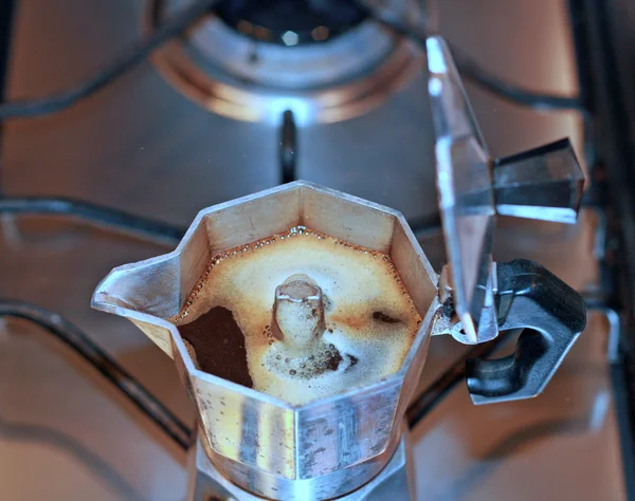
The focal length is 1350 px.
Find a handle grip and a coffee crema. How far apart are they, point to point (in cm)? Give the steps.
Handle grip: pixel (537, 338), depth ≈ 41.8 cm
Coffee crema: pixel (340, 330), depth ≈ 40.8 cm
Offset across the image ≈ 6.1 cm
Depth offset = 41.8 - 40.8 = 1.0 cm
Straight-line distance = √(offset across the image² + depth offset²) = √(6.1² + 1.0²) = 6.2 cm
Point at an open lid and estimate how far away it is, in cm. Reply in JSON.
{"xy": [486, 193], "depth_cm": 37.1}
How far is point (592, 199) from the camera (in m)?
0.54
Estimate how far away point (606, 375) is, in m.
0.50
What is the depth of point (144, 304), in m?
0.40
